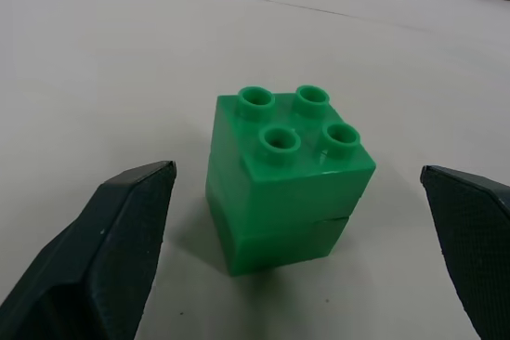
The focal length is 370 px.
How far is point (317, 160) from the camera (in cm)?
8.7
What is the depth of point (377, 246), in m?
0.114
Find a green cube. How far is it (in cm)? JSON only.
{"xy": [289, 181], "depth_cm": 8.2}
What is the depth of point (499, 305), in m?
0.068
